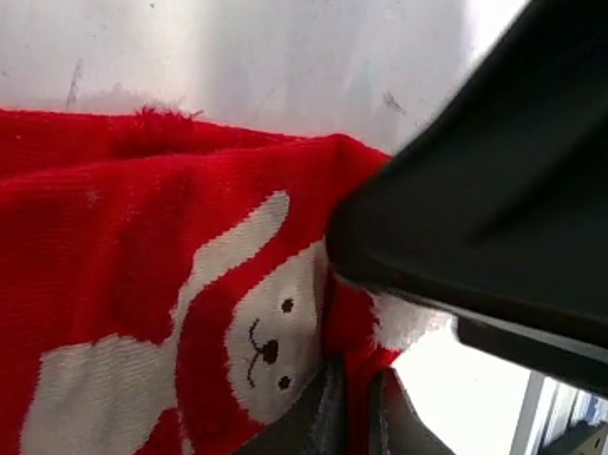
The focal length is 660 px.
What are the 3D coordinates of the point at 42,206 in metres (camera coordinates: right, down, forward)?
(-0.035, -0.002, 0.094)

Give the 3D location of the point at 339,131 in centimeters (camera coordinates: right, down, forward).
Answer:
(0.8, -2.0, 14.1)

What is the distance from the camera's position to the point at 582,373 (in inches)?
4.97

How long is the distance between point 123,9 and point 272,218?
4.1 cm

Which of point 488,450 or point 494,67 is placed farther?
point 488,450

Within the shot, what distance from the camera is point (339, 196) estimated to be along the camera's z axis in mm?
134

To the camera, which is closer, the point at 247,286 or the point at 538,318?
the point at 538,318

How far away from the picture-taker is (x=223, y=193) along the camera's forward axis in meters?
0.113

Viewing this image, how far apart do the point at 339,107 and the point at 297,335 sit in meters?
0.048

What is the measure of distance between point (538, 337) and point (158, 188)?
0.061 meters

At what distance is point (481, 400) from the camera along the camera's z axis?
0.756 feet

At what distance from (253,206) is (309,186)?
1.4 cm

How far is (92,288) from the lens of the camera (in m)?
0.100

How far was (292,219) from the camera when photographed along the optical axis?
127 millimetres

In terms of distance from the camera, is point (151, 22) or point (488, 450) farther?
point (488, 450)

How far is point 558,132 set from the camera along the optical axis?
0.093 meters

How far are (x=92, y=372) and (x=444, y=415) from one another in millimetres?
141

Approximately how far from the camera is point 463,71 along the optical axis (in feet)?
0.547

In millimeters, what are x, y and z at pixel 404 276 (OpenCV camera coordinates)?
(16, 8, 103)

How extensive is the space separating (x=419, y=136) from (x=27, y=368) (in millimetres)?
71

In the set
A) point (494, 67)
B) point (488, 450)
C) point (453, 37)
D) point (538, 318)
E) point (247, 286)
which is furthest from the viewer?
point (488, 450)

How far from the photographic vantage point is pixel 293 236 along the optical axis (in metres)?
0.128

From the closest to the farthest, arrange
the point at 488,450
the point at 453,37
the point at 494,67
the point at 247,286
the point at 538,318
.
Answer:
the point at 538,318, the point at 494,67, the point at 247,286, the point at 453,37, the point at 488,450
